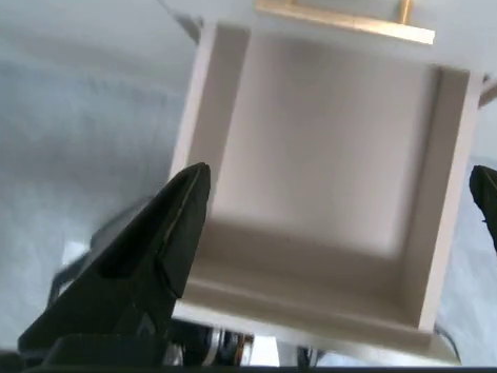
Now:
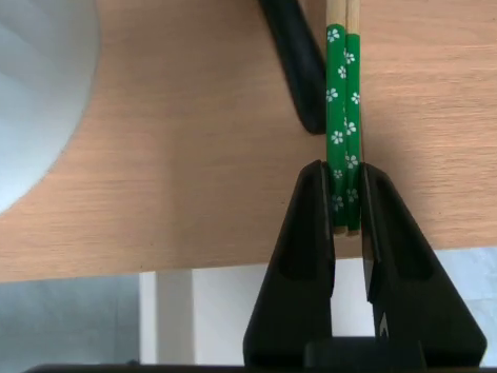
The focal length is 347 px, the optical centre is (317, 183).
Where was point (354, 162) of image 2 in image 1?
out of view
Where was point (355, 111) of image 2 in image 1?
out of view
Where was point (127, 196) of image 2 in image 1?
out of view
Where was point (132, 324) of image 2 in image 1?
[158, 178]
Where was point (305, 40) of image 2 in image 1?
out of view
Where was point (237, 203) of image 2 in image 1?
out of view
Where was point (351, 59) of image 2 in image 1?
out of view
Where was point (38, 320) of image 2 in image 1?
[79, 152]
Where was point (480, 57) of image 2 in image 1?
out of view
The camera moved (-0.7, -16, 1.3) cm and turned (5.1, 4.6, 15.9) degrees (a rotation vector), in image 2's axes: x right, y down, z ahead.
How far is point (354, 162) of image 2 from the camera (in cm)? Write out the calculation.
Same point in image 1: out of view, so can't triangulate
Depth ≈ 13.0 cm
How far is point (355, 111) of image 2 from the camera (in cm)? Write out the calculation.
Same point in image 1: out of view, so can't triangulate
Depth ≈ 13.4 cm
